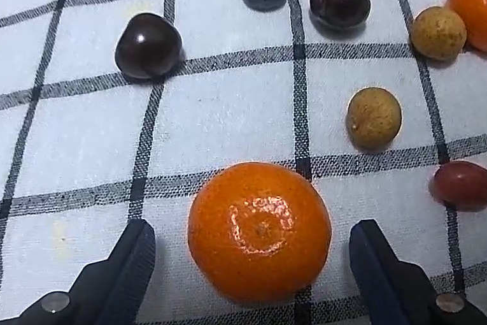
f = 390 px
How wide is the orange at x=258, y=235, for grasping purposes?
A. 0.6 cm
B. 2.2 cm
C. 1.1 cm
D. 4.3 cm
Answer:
D. 4.3 cm
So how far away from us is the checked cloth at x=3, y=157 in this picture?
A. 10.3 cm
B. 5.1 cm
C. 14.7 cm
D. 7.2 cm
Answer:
C. 14.7 cm
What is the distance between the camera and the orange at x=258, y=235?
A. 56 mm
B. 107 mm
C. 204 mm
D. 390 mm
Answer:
B. 107 mm
